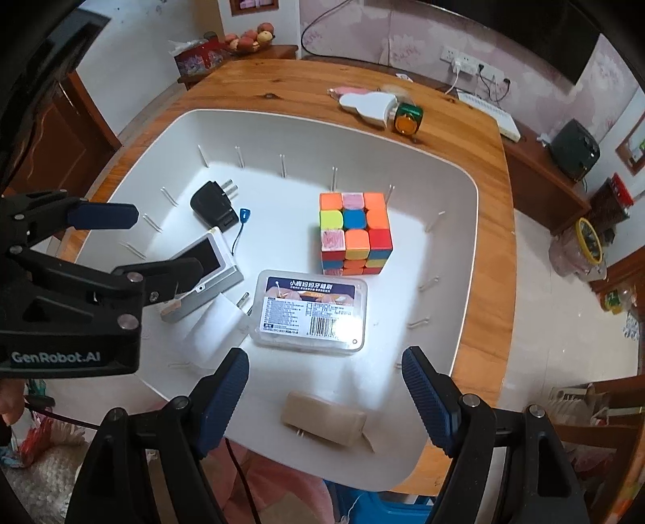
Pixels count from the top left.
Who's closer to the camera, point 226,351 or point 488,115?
Point 226,351.

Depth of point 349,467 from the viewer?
117 millimetres.

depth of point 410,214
238 millimetres.

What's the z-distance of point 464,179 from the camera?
168 millimetres.

